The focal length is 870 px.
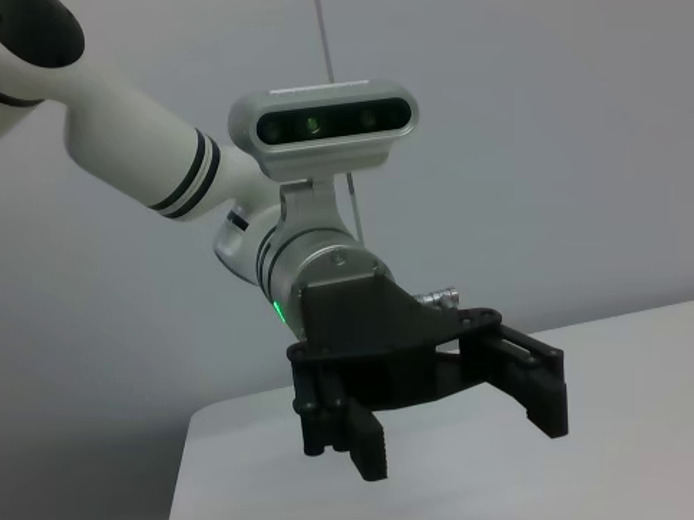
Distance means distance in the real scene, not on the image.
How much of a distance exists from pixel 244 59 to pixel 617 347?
16.97 inches

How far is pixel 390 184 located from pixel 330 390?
490mm

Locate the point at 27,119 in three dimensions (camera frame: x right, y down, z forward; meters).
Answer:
(-0.282, -0.125, 0.770)

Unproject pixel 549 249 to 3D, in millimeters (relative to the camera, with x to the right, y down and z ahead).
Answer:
(204, -10, 876)

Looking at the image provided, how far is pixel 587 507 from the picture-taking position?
527 millimetres

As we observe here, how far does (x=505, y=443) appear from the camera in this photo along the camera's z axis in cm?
63.2

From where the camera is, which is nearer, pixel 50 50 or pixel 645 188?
pixel 50 50

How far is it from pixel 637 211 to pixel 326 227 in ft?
1.666

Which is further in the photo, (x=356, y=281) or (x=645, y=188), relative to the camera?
(x=645, y=188)

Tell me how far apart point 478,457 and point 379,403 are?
0.786 feet

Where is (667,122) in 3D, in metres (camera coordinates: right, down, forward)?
(0.315, -0.136, 0.862)

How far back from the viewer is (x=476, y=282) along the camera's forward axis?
0.875 meters

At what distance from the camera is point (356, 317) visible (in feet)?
1.320

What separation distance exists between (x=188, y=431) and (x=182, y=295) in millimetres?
127

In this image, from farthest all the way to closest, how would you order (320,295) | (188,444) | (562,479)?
(188,444), (562,479), (320,295)

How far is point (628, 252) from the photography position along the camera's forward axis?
0.883 m

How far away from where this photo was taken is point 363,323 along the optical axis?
40.0 centimetres

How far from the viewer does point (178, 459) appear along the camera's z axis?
33.02 inches

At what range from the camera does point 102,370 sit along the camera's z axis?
0.821 metres

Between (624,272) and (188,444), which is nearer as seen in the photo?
(188,444)

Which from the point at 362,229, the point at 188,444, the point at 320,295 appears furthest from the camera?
the point at 362,229

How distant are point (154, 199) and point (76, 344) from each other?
367 mm

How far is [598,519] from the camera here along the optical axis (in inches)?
20.24
